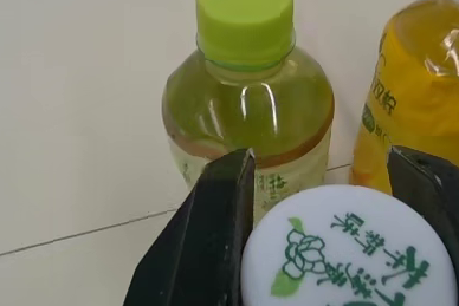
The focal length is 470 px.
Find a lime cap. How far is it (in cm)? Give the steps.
Position in the image: (245, 5)
Opposite edges: (196, 17), (292, 17)
Apparent size = 292 - 196 = 96 px
Physical size ≈ 2.8 cm
Depth = focal length × physical size / apparent size = 470 × 2.8 / 96 = 13.7 cm
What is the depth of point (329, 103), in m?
0.163
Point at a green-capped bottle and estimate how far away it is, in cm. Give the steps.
Position in the image: (250, 90)
Opposite edges: (165, 126), (318, 64)
Apparent size = √((318 - 165)² + (126 - 64)²) = 165 px
Physical size ≈ 5.7 cm
Depth = focal length × physical size / apparent size = 470 × 5.7 / 165 = 16.2 cm
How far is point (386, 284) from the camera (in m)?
0.065
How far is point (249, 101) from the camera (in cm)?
14.9
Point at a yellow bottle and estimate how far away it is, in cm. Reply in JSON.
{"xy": [458, 63], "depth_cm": 16.8}
